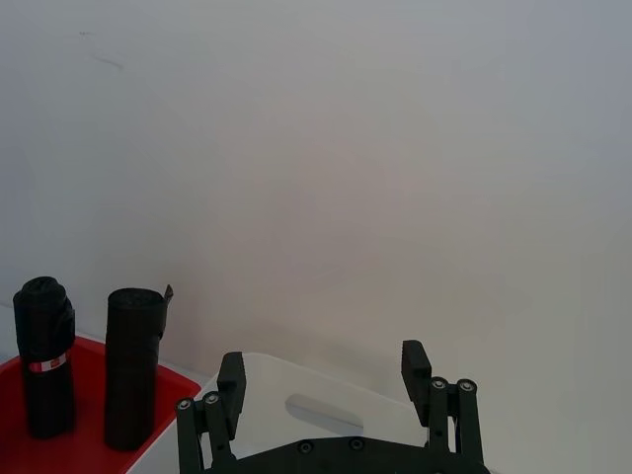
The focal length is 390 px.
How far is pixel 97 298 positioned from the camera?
50.8 cm

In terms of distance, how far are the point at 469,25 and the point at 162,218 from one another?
36.6 centimetres

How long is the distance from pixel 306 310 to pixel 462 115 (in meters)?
0.257

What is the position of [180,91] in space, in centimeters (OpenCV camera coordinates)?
(-13.9, -15.2, 40.1)

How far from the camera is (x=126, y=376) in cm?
34.7

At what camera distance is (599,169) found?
1.088 ft

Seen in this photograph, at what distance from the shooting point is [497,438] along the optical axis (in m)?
0.433

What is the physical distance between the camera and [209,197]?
1.405ft

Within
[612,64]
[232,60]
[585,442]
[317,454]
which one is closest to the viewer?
[317,454]

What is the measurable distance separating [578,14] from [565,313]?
0.262m

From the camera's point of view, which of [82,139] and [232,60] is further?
[82,139]

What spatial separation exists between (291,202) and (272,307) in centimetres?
12.7

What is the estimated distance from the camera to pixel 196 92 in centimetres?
39.7

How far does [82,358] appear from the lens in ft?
1.353

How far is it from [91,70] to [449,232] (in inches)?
16.34

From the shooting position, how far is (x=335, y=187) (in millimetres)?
392

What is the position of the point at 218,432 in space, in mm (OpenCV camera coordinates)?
(-31, 63, 126)

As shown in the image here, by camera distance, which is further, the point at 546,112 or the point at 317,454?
the point at 546,112

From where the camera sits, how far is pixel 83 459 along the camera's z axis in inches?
14.30

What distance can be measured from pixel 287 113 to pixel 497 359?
33.3cm

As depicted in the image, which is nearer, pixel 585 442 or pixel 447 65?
pixel 447 65

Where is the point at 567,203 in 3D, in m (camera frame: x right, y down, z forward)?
(0.227, -0.030, 0.346)

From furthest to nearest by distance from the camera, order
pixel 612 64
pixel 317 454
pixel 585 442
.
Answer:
1. pixel 585 442
2. pixel 612 64
3. pixel 317 454
